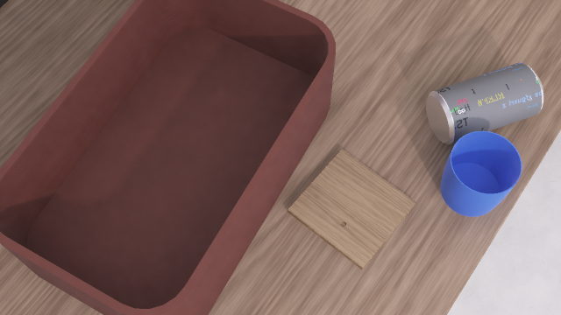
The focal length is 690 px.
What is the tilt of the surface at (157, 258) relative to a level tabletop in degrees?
0°
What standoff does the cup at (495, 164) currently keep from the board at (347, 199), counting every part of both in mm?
33 mm
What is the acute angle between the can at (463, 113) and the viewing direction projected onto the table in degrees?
71°
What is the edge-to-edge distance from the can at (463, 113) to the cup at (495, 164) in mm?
14 mm
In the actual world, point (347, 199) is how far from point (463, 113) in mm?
164 mm
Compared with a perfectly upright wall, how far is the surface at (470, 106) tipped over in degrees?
70°
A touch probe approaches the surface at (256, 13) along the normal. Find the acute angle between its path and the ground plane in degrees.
0°
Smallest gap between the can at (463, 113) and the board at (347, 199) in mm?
79 mm
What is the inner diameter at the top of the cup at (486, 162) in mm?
74 mm
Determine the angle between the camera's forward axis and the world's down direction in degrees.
26°
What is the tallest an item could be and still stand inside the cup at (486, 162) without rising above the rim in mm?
71 mm
